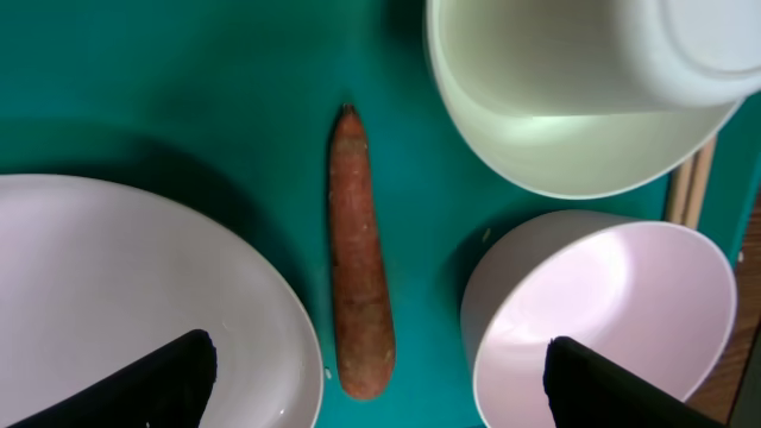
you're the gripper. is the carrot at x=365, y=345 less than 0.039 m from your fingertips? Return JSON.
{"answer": false}

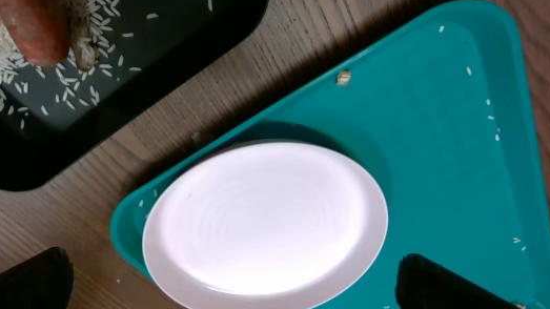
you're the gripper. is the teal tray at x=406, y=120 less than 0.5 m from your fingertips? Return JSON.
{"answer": true}

